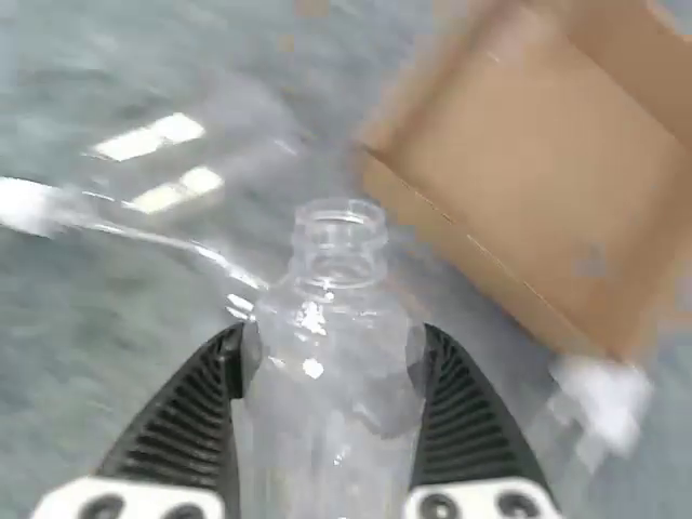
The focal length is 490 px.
### So how far away from us is the spot at pixel x=90, y=502 in this picture?
About 2.9 inches.

### Can you tell how far the spot at pixel x=320, y=74 is from the camera?
I'd estimate 10.5 inches.

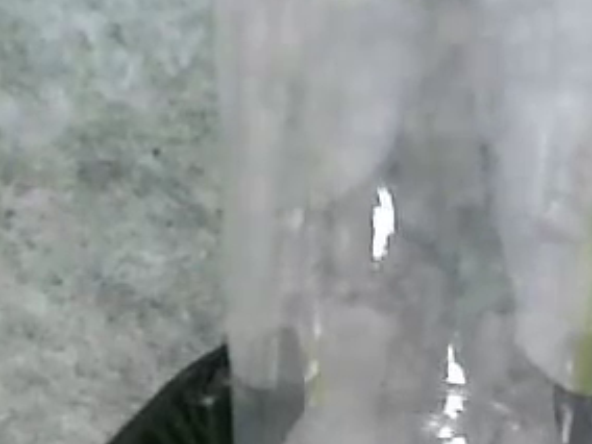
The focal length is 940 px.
### So how far away from us is the spot at pixel x=263, y=351 in this picture?
About 4.7 inches.

### Can you tell how far the bottle located at x=449, y=86 is from the camera?
I'd estimate 4.0 inches.

